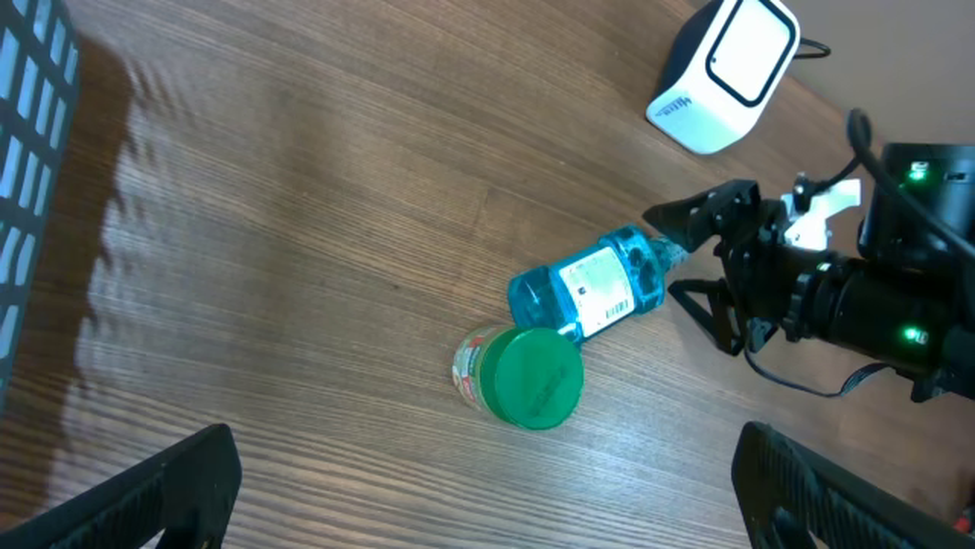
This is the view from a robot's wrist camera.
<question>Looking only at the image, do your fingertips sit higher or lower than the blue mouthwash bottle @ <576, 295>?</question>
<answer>lower</answer>
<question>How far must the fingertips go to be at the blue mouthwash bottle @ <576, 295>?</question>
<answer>about 0.303m</answer>
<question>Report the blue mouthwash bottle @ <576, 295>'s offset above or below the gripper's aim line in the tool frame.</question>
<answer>0.113m down</answer>
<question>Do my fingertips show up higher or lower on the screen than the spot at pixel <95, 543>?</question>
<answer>higher</answer>
